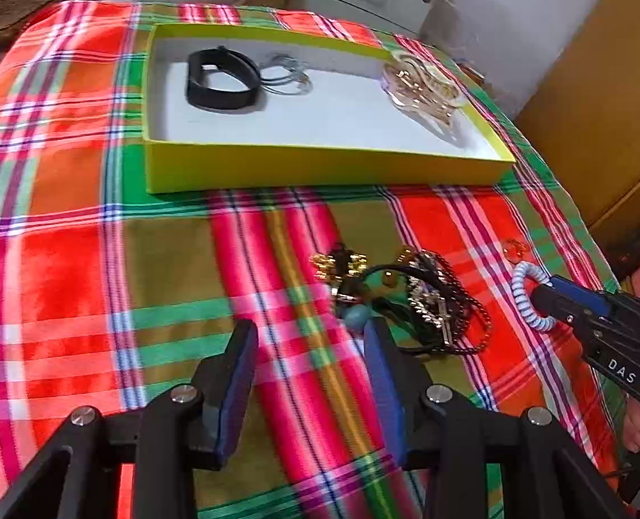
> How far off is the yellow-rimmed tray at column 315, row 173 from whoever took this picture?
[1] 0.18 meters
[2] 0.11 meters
1
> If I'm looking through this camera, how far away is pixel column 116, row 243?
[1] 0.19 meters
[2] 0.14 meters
2
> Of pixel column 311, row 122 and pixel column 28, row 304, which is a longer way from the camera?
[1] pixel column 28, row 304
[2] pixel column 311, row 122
2
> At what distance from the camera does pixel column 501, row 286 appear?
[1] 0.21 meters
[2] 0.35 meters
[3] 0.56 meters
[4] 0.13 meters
1
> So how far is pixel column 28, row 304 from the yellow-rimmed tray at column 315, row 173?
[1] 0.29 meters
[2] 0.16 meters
2
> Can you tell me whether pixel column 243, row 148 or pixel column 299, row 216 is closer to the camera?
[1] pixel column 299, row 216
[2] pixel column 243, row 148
2
